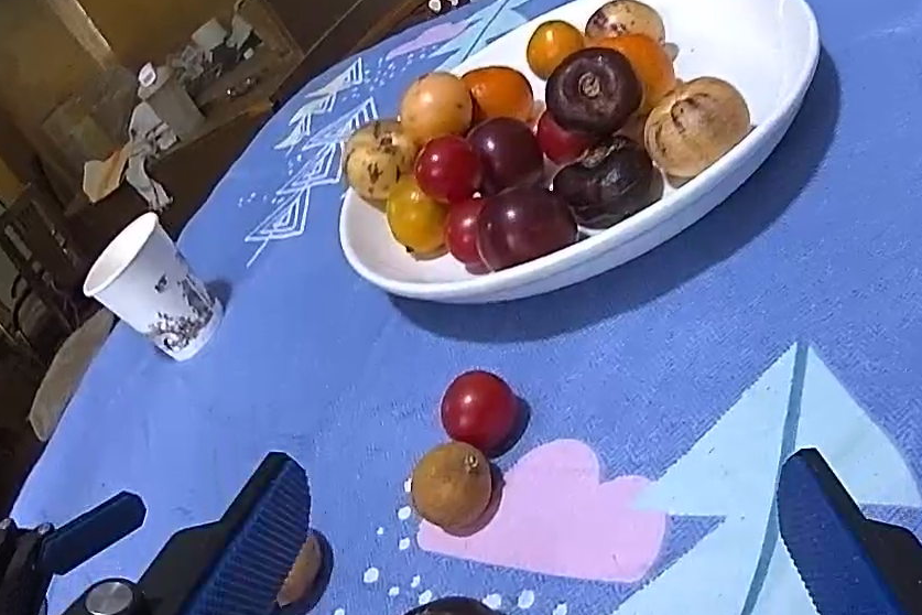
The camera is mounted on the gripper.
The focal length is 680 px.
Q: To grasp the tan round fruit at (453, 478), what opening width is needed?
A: 2.8 cm
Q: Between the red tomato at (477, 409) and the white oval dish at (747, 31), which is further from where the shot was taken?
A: the white oval dish
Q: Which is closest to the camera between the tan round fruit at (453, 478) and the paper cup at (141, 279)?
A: the tan round fruit
